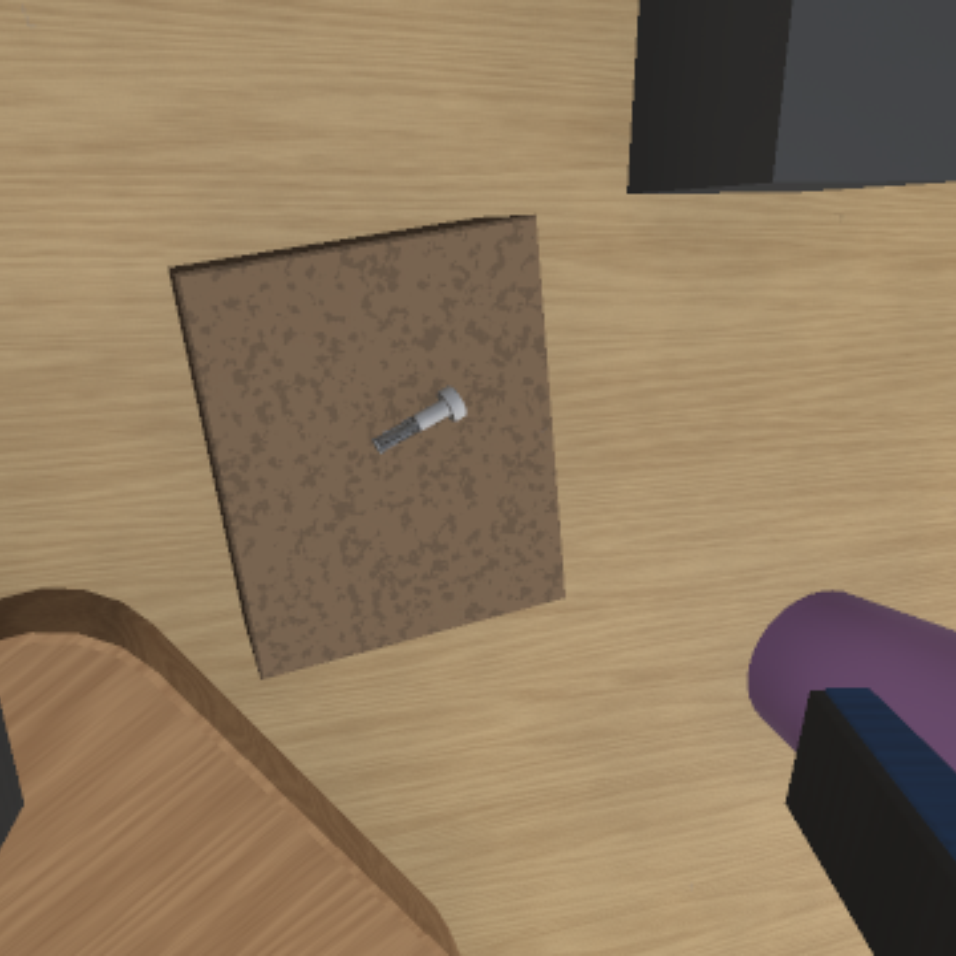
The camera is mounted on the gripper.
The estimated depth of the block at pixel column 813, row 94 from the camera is 6.5 inches.
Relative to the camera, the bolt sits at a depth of 7.0 inches.
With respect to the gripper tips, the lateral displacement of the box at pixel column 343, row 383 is 0.4 inches left.
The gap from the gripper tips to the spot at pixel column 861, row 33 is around 6.6 inches.
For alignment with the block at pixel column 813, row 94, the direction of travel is right.
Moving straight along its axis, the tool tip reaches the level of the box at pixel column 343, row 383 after 3.6 inches.
